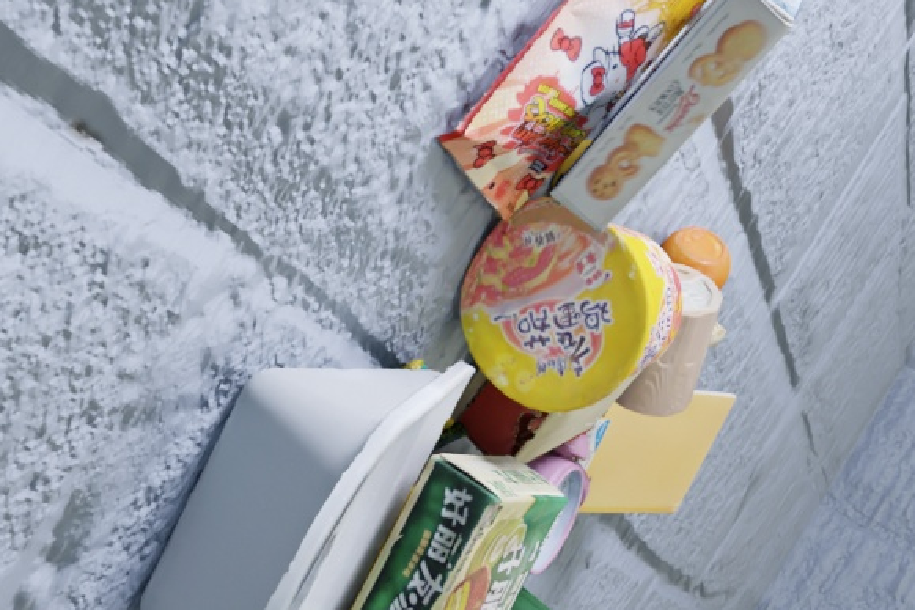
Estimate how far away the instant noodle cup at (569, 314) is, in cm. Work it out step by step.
Edges: (458, 314), (680, 314)
Physical size ≈ 15.3 cm
Size in pixels = 680 - 458 = 222 px
Focal length ≈ 1440 px
Distance = focal length × physical size / size in pixels = 1440 × 15.3 / 222 = 99.2 cm
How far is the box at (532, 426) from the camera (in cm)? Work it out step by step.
Edges: (459, 422), (627, 386)
Physical size ≈ 13.2 cm
Size in pixels = √((627 - 459)² + (422 - 386)²) = 172 px
Distance = focal length × physical size / size in pixels = 1440 × 13.2 / 172 = 110.5 cm
